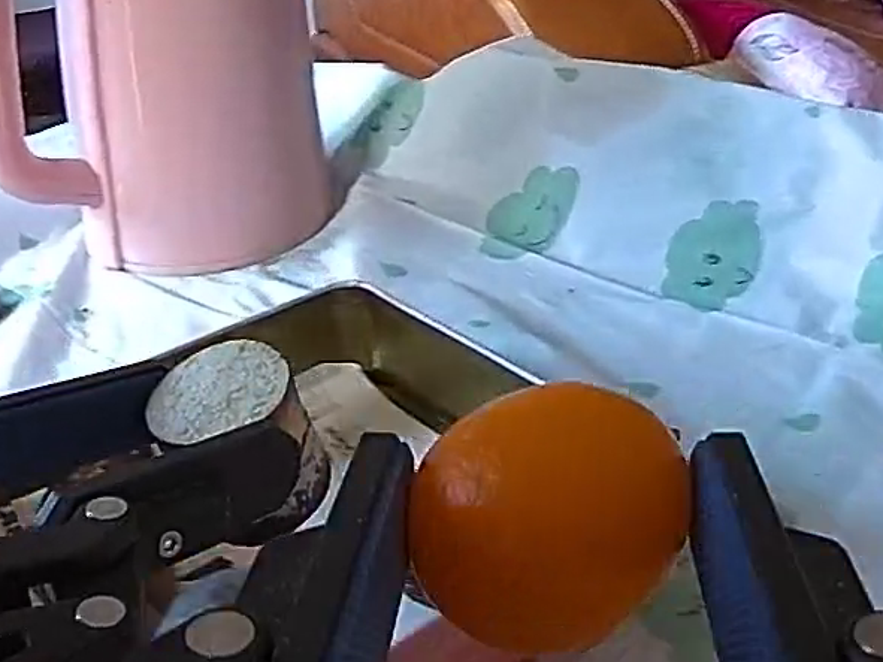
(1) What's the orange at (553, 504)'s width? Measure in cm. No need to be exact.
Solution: 4 cm
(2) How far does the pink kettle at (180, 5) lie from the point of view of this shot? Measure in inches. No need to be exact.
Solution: 15 in
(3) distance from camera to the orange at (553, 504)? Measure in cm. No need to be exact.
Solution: 11 cm
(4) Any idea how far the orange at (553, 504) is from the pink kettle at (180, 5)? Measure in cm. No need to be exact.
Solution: 36 cm
